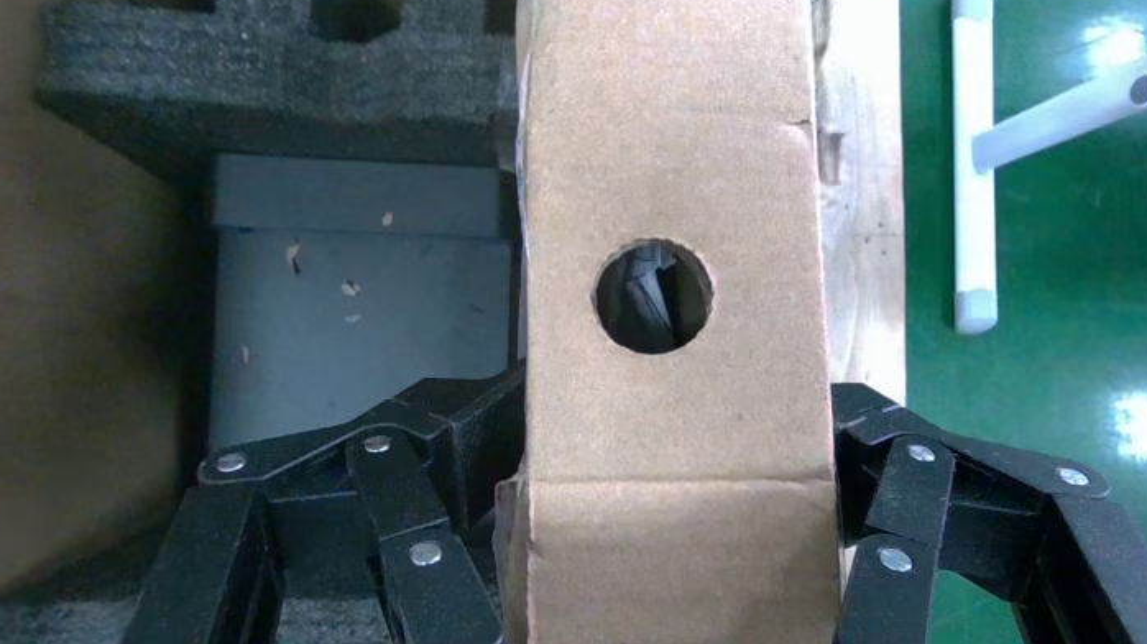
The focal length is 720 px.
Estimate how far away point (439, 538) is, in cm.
8.9
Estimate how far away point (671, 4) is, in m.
0.118
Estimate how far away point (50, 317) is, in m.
0.328
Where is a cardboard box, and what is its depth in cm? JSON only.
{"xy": [671, 518], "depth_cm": 11.3}
